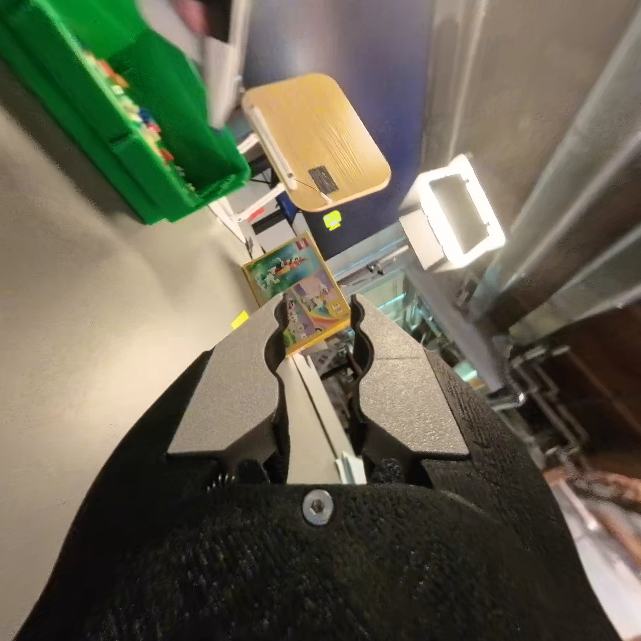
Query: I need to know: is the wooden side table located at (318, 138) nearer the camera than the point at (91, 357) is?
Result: No.
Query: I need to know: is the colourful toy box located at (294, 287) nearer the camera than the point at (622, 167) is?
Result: Yes.
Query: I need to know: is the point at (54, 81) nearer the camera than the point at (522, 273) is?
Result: Yes.
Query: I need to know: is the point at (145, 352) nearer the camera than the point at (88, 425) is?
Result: No.
